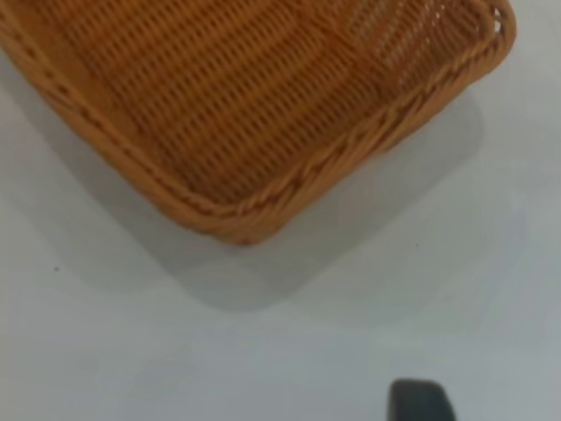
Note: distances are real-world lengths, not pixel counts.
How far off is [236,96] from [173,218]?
5.57 inches

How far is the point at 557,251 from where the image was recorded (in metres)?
0.46

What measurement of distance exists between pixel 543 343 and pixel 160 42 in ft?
0.87

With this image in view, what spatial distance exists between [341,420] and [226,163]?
148 mm

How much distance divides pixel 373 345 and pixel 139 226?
138 millimetres

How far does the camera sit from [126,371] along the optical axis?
41.9 centimetres

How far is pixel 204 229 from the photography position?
35.0 cm

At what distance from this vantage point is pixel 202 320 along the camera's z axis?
0.43 metres

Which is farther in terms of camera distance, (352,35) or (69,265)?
(352,35)

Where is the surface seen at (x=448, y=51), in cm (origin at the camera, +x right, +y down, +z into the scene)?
(8.6, -8.2, 44.3)

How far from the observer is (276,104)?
0.48 metres

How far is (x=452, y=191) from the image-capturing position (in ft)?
1.54

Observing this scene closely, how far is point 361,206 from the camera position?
464 millimetres

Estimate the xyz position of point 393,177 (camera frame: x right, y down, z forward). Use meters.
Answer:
(0.062, -0.018, 0.473)

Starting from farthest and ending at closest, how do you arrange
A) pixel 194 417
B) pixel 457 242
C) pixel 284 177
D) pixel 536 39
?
pixel 536 39
pixel 457 242
pixel 194 417
pixel 284 177

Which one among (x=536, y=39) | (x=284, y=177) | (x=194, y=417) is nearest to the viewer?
(x=284, y=177)

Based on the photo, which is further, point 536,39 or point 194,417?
point 536,39

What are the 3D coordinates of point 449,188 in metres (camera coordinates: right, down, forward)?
(0.093, -0.012, 0.471)

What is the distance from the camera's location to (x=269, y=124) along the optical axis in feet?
1.55

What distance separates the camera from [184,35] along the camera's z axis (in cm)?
49.5

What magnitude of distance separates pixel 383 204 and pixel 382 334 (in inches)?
2.91

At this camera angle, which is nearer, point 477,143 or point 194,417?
point 194,417

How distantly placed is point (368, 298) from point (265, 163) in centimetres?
9.1
